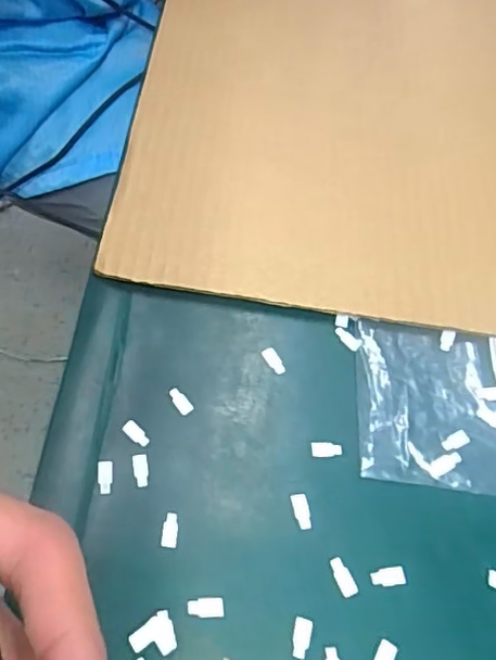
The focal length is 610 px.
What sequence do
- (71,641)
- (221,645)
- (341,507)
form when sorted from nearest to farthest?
(71,641) < (221,645) < (341,507)

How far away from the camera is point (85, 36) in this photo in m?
0.481

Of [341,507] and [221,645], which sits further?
[341,507]

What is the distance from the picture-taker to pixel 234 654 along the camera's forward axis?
0.673 feet

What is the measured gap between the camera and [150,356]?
0.243 meters

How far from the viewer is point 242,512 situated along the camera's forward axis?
22.5 cm

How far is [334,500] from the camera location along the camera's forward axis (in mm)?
231

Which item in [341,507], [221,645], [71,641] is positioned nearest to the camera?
[71,641]

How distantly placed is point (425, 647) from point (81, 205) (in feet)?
1.367

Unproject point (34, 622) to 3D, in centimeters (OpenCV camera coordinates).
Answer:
(-4.8, 6.3, 14.0)

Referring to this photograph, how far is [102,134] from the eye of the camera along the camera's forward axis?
0.490 metres

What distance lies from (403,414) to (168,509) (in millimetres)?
96

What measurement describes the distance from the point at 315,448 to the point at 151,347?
72 millimetres

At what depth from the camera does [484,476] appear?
0.243 metres

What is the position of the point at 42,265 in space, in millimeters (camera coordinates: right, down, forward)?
(-362, -116, 1024)

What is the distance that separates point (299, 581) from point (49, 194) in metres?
0.404

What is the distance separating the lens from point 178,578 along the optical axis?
211mm

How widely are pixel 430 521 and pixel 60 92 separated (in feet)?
1.375

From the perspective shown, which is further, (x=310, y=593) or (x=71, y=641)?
(x=310, y=593)

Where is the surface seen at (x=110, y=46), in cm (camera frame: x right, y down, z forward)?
(-12.3, -25.2, 50.0)

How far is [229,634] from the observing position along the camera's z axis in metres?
0.207

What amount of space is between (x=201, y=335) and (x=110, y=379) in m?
0.041
